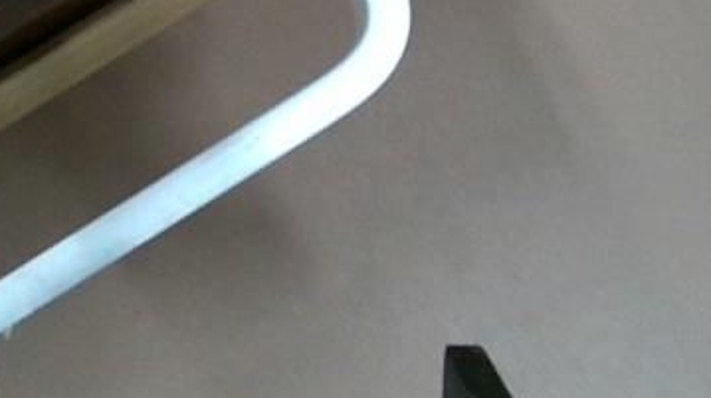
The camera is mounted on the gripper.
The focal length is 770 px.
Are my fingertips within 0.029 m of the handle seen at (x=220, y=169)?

No

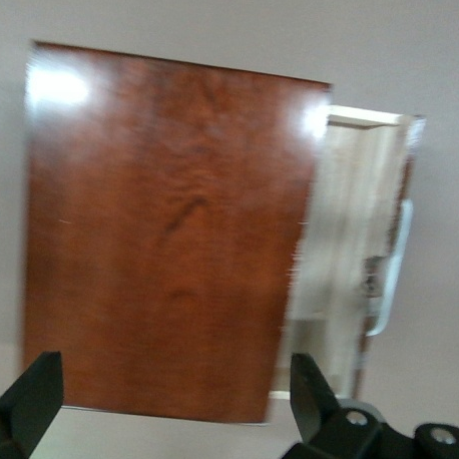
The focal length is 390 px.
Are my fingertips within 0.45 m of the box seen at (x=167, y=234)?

Yes

